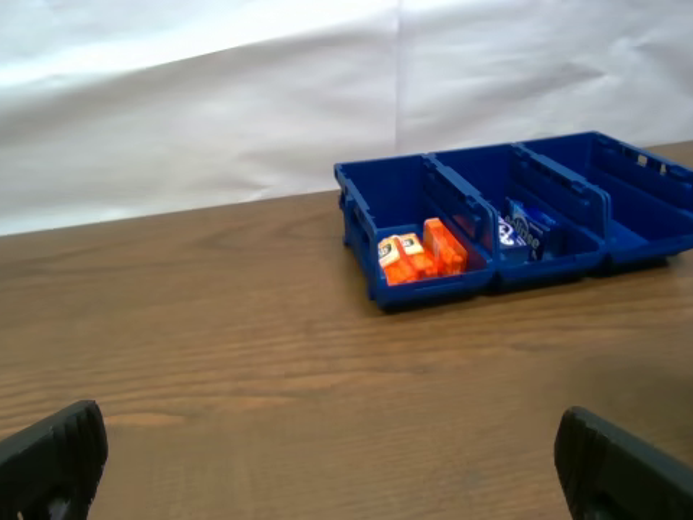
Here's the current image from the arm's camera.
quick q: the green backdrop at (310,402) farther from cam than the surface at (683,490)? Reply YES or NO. Can't see any green backdrop.
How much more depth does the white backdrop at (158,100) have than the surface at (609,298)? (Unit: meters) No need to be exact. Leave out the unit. 0.11
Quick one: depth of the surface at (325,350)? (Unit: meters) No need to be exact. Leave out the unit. 0.37
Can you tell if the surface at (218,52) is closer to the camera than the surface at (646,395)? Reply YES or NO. NO.
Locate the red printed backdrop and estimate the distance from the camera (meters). Red printed backdrop not found.
